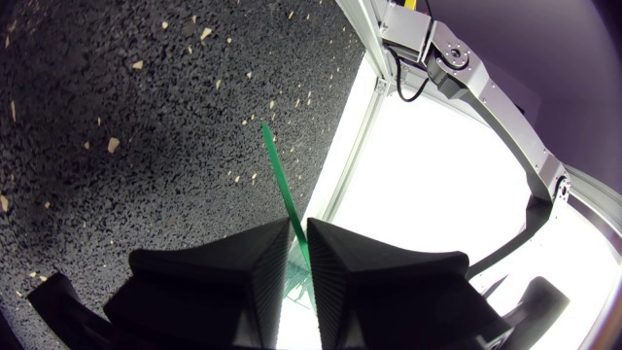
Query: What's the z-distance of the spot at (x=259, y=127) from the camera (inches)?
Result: 5.8in.
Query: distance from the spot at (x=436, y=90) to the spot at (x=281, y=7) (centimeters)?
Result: 59.9cm.
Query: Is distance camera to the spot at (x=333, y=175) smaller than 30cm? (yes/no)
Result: No.
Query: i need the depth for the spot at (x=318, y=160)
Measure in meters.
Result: 0.322m.
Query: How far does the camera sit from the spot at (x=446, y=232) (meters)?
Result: 0.640m.
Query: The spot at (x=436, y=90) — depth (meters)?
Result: 0.530m.
